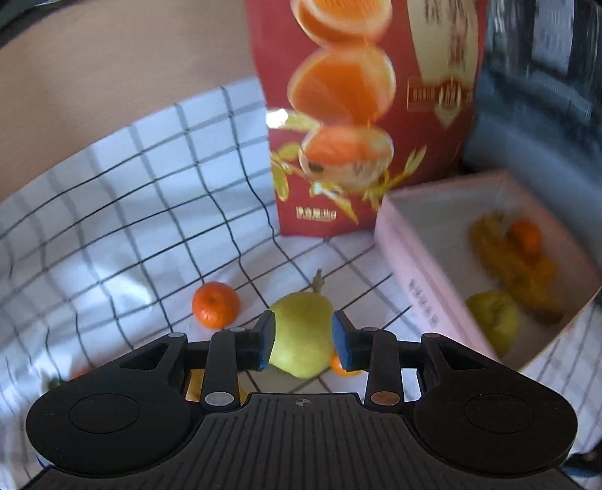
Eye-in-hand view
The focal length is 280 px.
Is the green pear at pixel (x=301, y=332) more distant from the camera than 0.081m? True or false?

True

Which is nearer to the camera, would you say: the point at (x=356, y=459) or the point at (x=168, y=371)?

The point at (x=356, y=459)

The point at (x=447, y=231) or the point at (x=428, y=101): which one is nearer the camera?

The point at (x=428, y=101)

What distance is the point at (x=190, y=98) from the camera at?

0.218m

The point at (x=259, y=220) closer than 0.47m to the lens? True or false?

True

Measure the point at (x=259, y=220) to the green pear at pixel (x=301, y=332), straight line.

0.148m

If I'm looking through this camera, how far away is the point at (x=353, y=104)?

0.202m

